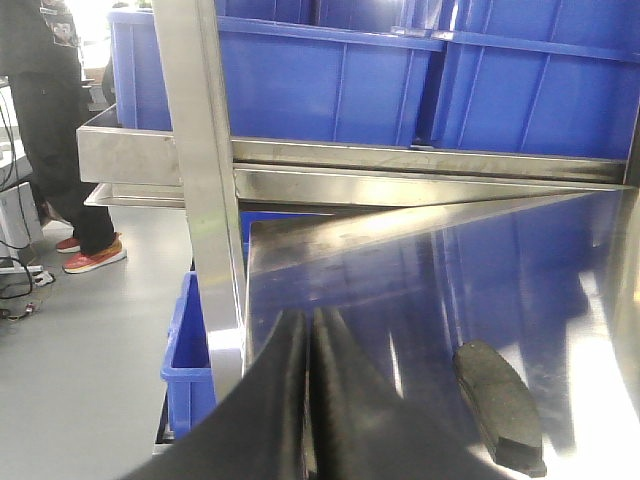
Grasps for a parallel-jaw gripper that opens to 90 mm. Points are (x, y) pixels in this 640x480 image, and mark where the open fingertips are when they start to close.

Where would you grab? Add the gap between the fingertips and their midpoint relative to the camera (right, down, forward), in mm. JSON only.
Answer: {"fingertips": [[453, 399], [540, 392]], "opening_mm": 57, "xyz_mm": [124, 116, 323]}

